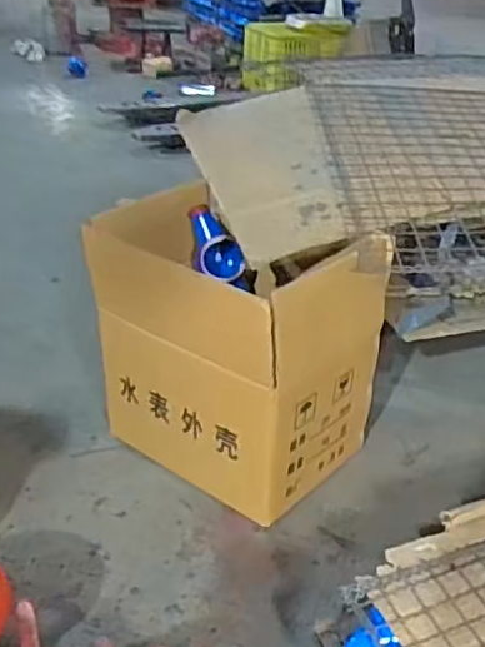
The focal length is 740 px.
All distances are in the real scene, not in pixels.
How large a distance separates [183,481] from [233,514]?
160 mm

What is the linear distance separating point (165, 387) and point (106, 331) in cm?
17.4

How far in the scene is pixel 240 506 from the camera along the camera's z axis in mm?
1371

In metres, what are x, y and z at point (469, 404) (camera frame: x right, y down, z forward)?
(0.540, 0.193, 1.722)

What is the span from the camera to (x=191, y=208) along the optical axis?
5.419ft

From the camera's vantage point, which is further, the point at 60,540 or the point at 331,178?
the point at 331,178

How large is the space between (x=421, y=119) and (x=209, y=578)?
1.10 meters

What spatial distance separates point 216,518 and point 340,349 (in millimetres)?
397

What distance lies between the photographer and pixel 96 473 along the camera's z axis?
5.108ft

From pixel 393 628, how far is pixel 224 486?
0.57 metres

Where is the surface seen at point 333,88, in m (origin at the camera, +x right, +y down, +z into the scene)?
(0.237, -0.606, 1.957)

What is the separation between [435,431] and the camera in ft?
5.28

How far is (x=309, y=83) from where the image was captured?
2.02 m

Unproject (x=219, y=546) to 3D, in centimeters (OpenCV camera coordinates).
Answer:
(-4.2, 40.4, 132.8)

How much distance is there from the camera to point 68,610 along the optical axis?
3.919ft

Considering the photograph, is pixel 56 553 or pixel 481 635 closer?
pixel 481 635

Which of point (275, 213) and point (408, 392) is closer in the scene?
point (275, 213)

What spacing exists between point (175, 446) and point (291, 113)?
2.802 feet

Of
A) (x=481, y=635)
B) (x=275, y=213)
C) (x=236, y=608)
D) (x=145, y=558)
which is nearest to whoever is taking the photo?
(x=481, y=635)

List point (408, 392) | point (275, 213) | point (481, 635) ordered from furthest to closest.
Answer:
point (408, 392) → point (275, 213) → point (481, 635)

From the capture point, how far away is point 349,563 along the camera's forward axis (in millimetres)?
1287

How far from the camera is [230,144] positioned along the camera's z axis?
176.1 cm

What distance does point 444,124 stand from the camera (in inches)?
66.22
